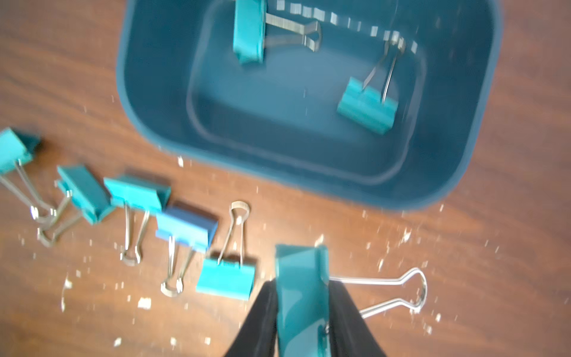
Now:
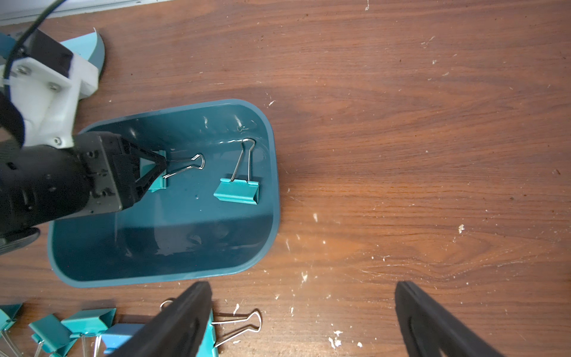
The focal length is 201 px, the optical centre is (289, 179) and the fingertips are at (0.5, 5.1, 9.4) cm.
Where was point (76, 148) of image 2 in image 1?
out of view
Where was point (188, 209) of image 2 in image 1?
[289, 105]
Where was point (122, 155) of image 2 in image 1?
out of view
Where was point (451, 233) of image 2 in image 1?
out of view
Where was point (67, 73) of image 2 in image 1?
out of view
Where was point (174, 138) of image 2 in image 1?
out of view
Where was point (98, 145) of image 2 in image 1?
out of view
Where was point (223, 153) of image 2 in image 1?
[354, 46]
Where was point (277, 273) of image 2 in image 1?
[376, 222]
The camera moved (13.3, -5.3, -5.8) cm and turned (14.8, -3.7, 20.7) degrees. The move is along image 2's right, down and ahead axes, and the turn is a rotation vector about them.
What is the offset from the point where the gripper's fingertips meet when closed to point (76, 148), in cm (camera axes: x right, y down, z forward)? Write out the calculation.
Match in image 1: out of view, so can't triangulate
Depth by eye: about 17.4 cm
Right of the camera: about -18.6 cm
Down from the camera: about -2.5 cm
Offset = (right, down, depth) - fingertips = (-18.6, -2.5, 17.4) - (0.5, 5.1, 9.4) = (-19.1, -7.6, 8.0) cm
Is that point where the fingertips would close? no
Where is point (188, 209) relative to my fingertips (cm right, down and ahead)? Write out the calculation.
Match in image 1: (289, 105)
Lens distortion: small
With the camera's turn undone = (289, 105) rotated by (-14.8, 3.7, -20.7) degrees = (286, 161)
Disparity in x = 286 - 188 = 98 px
Pixels from centre = 286 - 289 = -3 px
Depth = (focal length * move right - pixels from centre * move ahead) / disparity = (201 * 13.3 - (-3) * (-5.8)) / 98 = (2673.3 - 17.4) / 98 = 2655.9 / 98 = 27.1 cm
Right of the camera = (x - centre x) * depth / focal length = (188 - 289) * 27.1 / 201 = -13.6 cm
Down from the camera = (y - centre y) * depth / focal length = (209 - 179) * 27.1 / 201 = 4.0 cm
Offset = (right, down, depth) - fingertips = (-13.6, 4.0, 27.1) - (0.5, 5.1, 9.4) = (-14.1, -1.1, 17.7) cm
Is that point where the fingertips would close? no
